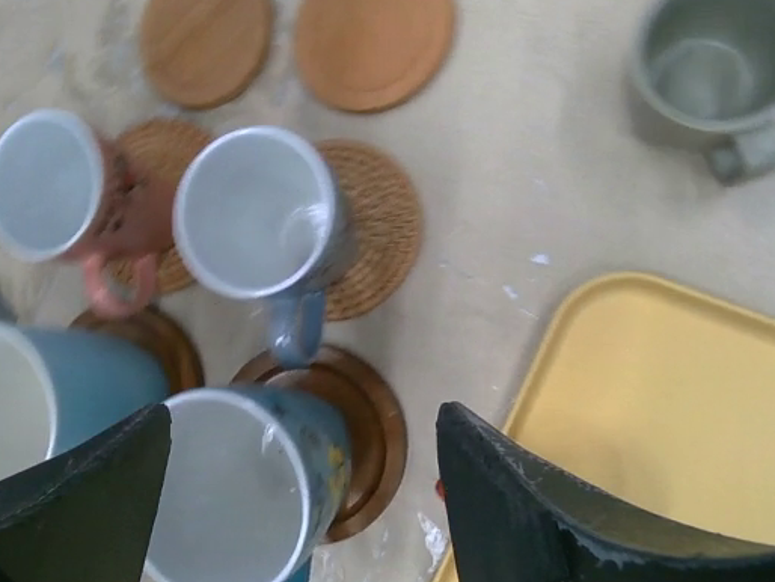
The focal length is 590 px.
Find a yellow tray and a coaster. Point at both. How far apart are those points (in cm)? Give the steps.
Yellow tray: pixel (664, 394), depth ≈ 27.1 cm
Coaster: pixel (376, 20), depth ≈ 31.4 cm
Difference across the image ≈ 23.6 cm
Depth difference = 31.4 - 27.1 = 4.3 cm
Total distance = √(difference across the image² + depth difference²) = √(23.6² + 4.3²) = 24.0 cm
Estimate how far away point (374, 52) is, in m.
0.31
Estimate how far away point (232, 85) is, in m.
0.34
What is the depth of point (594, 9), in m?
0.28
